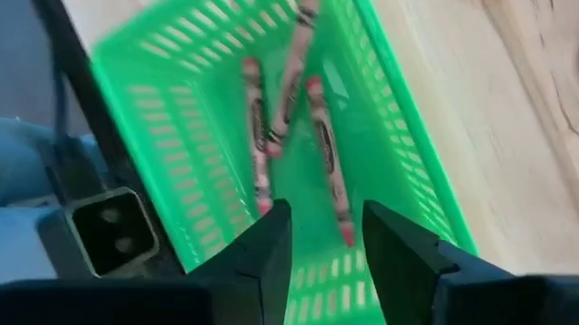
What's the forward offset of the pink crayon at (320,117) from the fingertips along the tool axis? Answer: I'd say 0.057 m.
What lateral and vertical jog brings the TCP onto the line toward the pink crayon at (320,117)? Answer: Move 0.001 m to the left and 0.021 m up to align with the pink crayon at (320,117).
